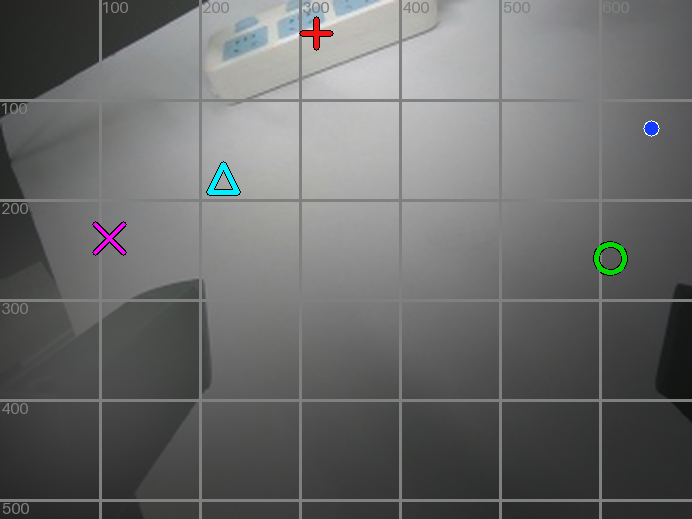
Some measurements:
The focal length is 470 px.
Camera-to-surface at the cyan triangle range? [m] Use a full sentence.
The range from the camera to the surface at the cyan triangle is 0.287 m.

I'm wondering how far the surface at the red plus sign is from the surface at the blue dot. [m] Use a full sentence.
Measured point to point, the surface at the blue dot and the surface at the red plus sign are 0.210 m apart.

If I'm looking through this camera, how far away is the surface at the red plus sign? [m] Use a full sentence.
Along the camera's viewing axis, the surface at the red plus sign is 0.308 m out.

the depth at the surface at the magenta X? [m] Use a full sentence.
Relative to the camera, the surface at the magenta X sits at a depth of 0.288 m.

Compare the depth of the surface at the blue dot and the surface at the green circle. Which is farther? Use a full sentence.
Of the surface at the blue dot and the surface at the green circle, the more distant from the viewpoint is the surface at the blue dot.

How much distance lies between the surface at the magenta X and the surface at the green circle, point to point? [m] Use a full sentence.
The distance of the surface at the magenta X from the surface at the green circle is about 0.267 m.

